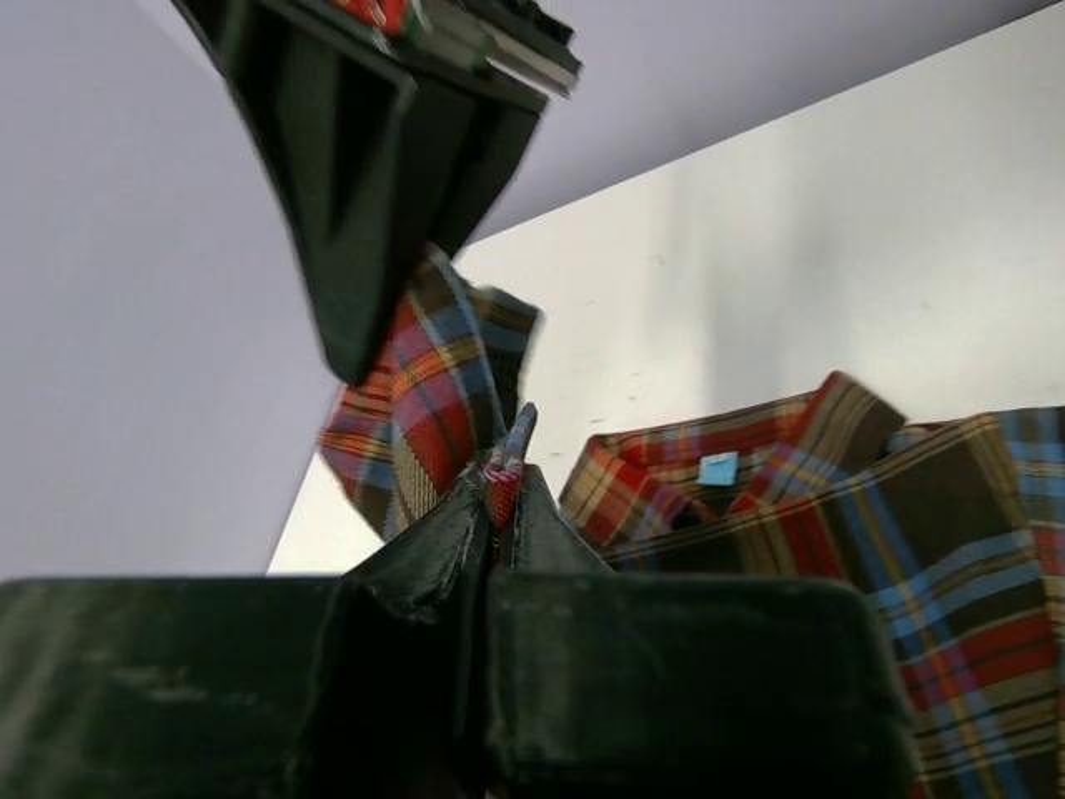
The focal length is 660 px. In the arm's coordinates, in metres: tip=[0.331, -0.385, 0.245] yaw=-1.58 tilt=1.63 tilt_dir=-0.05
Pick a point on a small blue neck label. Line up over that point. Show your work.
Small blue neck label: at (718, 470)
Spot straight below the gripper: (804, 735)
Error right in the image ≈ -0.006 m
Error up in the image ≈ 0.137 m
Image right, in the arm's axes = (cos(yaw), sin(yaw)) = (cos(-1.58), sin(-1.58)) = (-0.009, -1.000)
Image up, in the arm's axes = (-sin(yaw), cos(yaw)) = (1.000, -0.009)
Move = error right × image right + error up × image up = -0.006 × (-0.009, -1.000) + 0.137 × (1.000, -0.009) = (0.137, 0.005) m
Target = tip + move = (0.331, -0.385) + (0.137, 0.005) = (0.468, -0.380) m
Length of the move = √(0.137² + 0.005²) = 0.137 m
Lined up before moving (within 0.02 m)? 0.137 ≥ 0.02, so no
